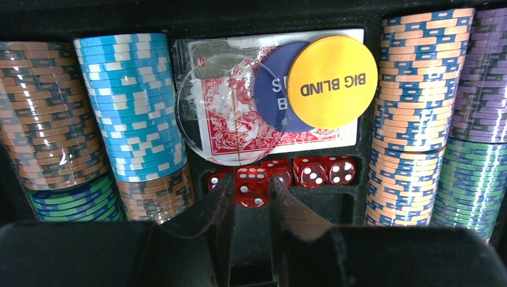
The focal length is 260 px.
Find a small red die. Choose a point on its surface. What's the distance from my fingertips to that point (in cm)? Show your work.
Where the fingertips would meet: at (250, 178), depth ~ 14.9 cm
Small red die: at (340, 167), depth ~ 16.0 cm
Forward = object depth - fingertip depth = 16.0 - 14.9 = 1.1 cm
Right of the fingertips ~ 5.6 cm
Down from the fingertips ~ -0.6 cm
Total distance = sqrt(forward**2 + right**2 + down**2) = sqrt(1.1**2 + 5.6**2 + (-0.6)**2) = 5.7 cm
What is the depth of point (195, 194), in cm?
15.7
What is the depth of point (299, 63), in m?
0.126
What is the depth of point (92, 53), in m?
0.105
